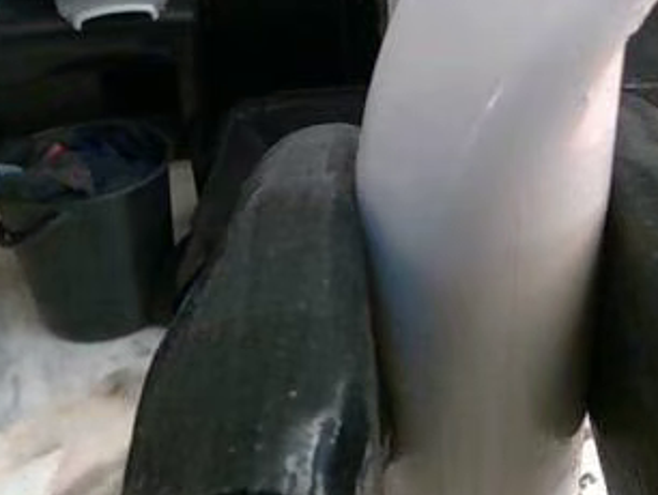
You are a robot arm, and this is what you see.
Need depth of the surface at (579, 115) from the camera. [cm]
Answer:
6.1 cm
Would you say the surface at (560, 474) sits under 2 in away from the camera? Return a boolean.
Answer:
false
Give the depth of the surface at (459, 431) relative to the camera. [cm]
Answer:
7.7 cm
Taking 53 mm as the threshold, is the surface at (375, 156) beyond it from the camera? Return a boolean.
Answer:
true
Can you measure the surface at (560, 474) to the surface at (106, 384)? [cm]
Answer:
120.9 cm
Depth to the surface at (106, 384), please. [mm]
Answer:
1244 mm
